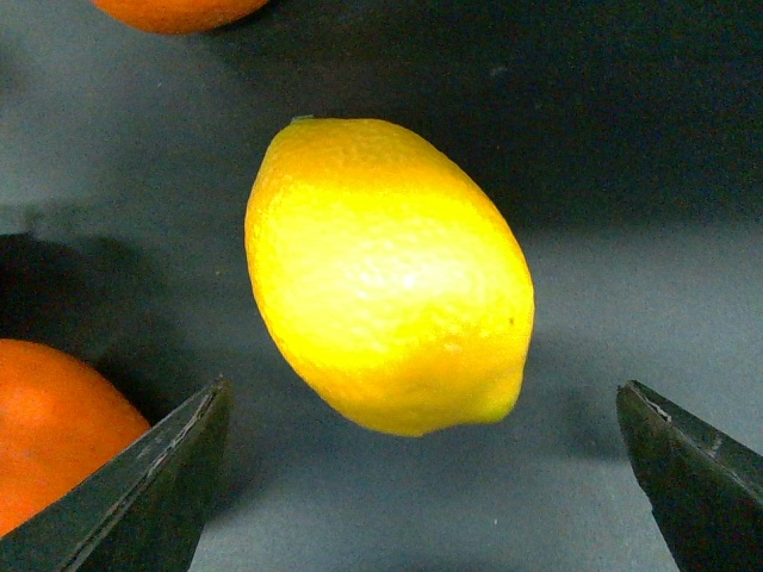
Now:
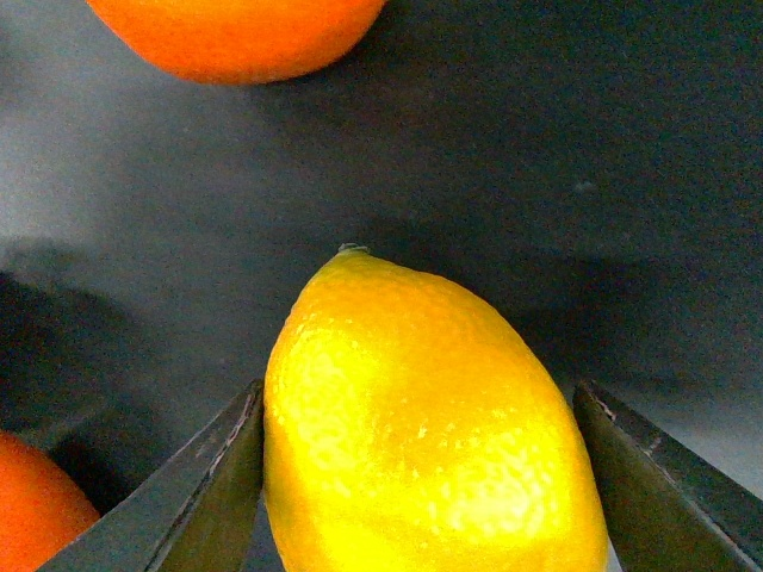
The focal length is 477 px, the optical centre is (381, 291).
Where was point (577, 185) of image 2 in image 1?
[492, 70]
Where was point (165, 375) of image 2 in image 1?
[171, 292]
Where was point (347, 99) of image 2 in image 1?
[290, 32]
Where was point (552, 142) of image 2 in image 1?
[467, 35]
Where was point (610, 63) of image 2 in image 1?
out of view
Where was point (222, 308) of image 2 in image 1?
[210, 227]
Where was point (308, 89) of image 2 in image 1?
[256, 30]
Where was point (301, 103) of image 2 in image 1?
[252, 42]
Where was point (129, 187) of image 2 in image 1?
[119, 142]
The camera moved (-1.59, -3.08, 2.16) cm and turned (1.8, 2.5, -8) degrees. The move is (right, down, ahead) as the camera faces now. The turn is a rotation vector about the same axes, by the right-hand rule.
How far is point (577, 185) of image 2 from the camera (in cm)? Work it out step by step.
Same point in image 1: (492, 70)
Lens distortion: small
Corrected for the turn = (492, 70) rotated by (-1.8, -2.5, 8) degrees = (497, 106)
Parallax in x = 497 - 577 = -80 px
Pixels from centre = 497 - 381 = 116 px
Depth = (focal length * move right - pixels from centre * move ahead) / parallax = (477 * (-1.59) - 116 * 2.16) / (-80) = (-758.43 - 250.56) / (-80) = -1008.99 / (-80) = 12.6 cm
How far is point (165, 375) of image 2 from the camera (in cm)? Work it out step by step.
Same point in image 1: (171, 292)
Lens distortion: small
Corrected for the turn = (171, 292) rotated by (-1.8, -2.5, 8) degrees = (147, 276)
Parallax in y = 276 - 375 = -99 px
Pixels from centre = 276 - 291 = -15 px
Depth = (focal length * move down - pixels from centre * move ahead) / parallax = (477 * (-3.08) - (-15) * 2.16) / (-99) = (-1469.16 - (-32.4)) / (-99) = -1436.76 / (-99) = 14.5 cm
